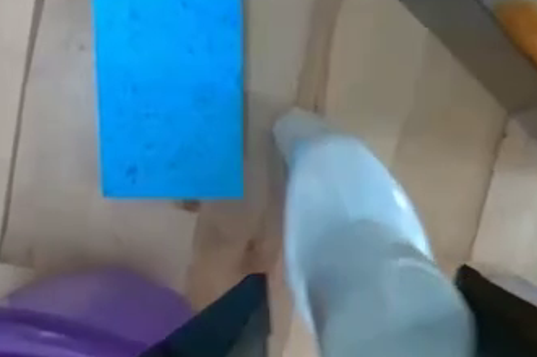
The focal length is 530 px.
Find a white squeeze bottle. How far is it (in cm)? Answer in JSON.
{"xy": [380, 305], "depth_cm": 9.2}
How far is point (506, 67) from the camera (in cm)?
22.0
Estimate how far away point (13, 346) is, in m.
0.131
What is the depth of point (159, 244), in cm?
26.3
